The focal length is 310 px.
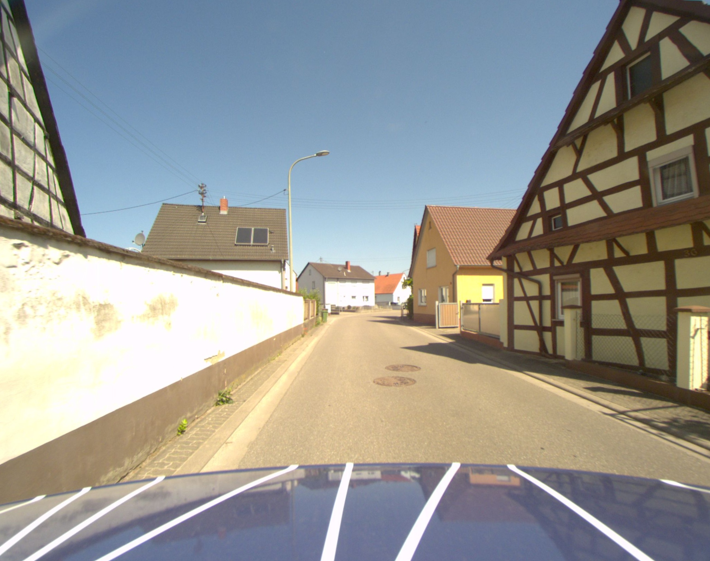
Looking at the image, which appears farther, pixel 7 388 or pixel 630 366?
pixel 630 366

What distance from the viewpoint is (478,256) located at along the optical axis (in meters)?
19.0

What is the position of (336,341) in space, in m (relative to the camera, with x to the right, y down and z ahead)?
(-0.78, 2.59, 13.11)

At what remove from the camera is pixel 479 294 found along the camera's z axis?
18.4m

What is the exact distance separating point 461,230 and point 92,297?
67.8 feet

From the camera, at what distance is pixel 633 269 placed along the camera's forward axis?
643cm

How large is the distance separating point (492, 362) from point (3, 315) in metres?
9.55

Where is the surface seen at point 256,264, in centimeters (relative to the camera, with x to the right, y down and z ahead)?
(-679, -108, 2174)

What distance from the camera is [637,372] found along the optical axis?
620 centimetres

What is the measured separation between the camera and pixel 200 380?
4022 millimetres

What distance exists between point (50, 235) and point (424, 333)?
617 inches

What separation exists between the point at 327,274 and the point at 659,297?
2054 inches

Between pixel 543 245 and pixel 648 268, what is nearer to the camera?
pixel 648 268

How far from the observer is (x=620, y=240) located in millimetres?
6237

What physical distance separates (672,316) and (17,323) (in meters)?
8.77

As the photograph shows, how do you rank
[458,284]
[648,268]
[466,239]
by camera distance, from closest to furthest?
[648,268]
[458,284]
[466,239]

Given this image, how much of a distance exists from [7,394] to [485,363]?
9250 millimetres

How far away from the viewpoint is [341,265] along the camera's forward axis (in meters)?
63.4

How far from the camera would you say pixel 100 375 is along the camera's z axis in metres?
2.37

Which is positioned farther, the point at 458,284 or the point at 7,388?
the point at 458,284

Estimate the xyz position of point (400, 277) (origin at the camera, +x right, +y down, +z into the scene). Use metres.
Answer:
(10.85, -0.59, 75.65)

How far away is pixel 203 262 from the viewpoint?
20.9 metres

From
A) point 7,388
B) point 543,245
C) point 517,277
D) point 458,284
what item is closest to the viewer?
point 7,388
